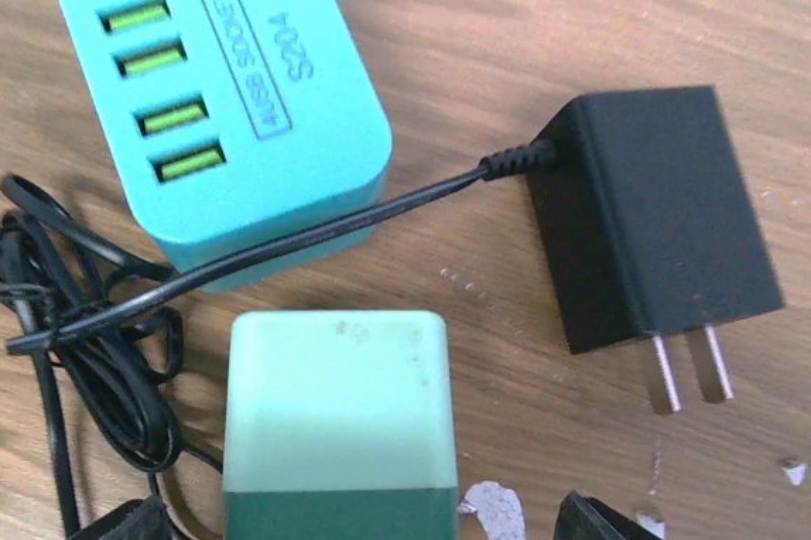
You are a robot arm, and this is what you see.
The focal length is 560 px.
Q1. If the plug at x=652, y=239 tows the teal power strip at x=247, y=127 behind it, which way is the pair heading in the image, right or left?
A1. Right.

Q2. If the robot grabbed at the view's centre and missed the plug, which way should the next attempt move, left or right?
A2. Right.

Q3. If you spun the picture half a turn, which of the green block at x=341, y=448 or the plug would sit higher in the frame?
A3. The green block.

